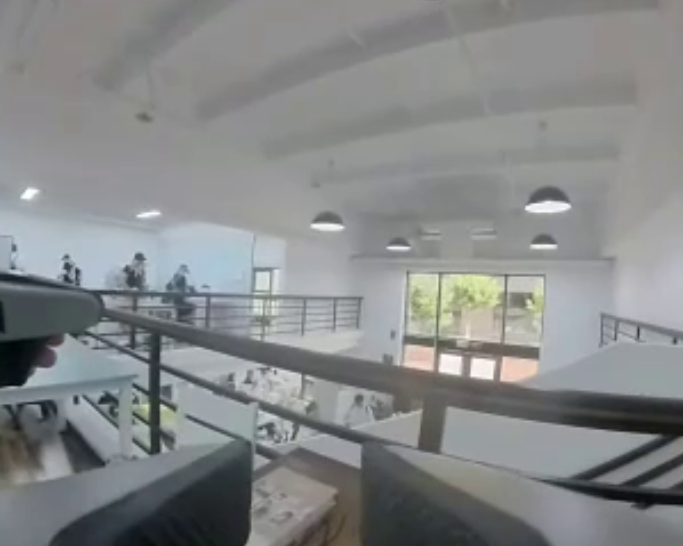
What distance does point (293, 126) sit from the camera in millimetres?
5346

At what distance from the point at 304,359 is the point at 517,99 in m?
4.533

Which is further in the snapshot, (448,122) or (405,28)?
(448,122)

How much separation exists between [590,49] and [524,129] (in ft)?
5.676

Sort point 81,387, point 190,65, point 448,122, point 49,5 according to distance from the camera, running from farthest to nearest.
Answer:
point 448,122
point 190,65
point 49,5
point 81,387

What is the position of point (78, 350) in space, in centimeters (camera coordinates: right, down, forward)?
(-158.8, 47.9, 172.8)

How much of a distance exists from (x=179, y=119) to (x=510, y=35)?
4535 mm

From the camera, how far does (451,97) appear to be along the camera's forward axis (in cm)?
430.0

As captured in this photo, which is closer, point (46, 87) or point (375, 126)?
point (46, 87)

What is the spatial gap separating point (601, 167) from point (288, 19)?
5.285 meters

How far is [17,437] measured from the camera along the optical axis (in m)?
1.765

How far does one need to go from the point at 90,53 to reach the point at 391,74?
359.3cm

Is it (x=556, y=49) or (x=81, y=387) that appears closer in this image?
(x=81, y=387)

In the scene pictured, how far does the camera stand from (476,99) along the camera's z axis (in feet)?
13.967

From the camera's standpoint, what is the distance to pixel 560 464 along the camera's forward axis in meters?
1.806

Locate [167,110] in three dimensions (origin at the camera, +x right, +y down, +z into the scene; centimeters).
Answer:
(-258.1, -247.9, 454.2)

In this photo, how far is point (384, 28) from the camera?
3144 mm

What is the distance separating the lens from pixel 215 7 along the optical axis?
2.448 meters

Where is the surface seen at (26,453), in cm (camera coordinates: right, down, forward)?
(-213.4, 126.0, 164.4)

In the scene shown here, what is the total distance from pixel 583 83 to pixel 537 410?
178.81 inches

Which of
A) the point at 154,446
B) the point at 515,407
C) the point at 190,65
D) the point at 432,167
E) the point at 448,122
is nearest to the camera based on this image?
the point at 515,407

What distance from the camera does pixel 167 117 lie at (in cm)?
455.2

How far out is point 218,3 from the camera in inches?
95.22
